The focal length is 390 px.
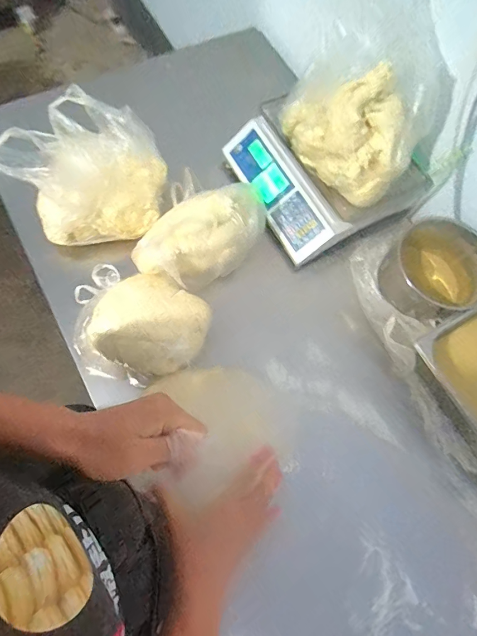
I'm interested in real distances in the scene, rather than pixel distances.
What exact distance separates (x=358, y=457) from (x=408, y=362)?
214mm

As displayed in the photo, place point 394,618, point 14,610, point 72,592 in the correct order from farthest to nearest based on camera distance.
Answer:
point 394,618 → point 72,592 → point 14,610

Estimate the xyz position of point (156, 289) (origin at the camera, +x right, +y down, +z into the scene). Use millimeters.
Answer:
(-153, -54, 718)

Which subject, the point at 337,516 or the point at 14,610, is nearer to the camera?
the point at 14,610

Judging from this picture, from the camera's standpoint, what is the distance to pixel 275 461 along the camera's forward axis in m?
0.530

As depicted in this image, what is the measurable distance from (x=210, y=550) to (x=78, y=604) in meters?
0.219

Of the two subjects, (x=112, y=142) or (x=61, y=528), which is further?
(x=112, y=142)

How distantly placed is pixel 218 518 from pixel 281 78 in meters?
1.162

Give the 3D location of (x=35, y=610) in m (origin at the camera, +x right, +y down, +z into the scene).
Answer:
(-0.134, 0.193, 0.253)

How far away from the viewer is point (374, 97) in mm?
657

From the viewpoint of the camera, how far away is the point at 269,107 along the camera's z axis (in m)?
0.853

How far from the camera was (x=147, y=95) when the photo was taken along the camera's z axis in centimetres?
114.5

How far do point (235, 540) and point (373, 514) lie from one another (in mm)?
324

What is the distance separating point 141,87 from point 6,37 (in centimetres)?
158.7

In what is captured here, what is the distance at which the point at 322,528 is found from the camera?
0.684 metres

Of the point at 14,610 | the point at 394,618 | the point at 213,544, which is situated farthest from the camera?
the point at 394,618

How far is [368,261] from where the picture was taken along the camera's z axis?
32.83 inches

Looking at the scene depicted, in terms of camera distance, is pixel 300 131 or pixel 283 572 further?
pixel 300 131

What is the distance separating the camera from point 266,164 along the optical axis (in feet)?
2.842

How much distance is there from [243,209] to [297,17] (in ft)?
5.193

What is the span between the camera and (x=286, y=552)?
0.667m

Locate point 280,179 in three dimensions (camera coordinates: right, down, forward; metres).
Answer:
(0.088, -0.299, 0.851)

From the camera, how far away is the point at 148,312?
662 millimetres
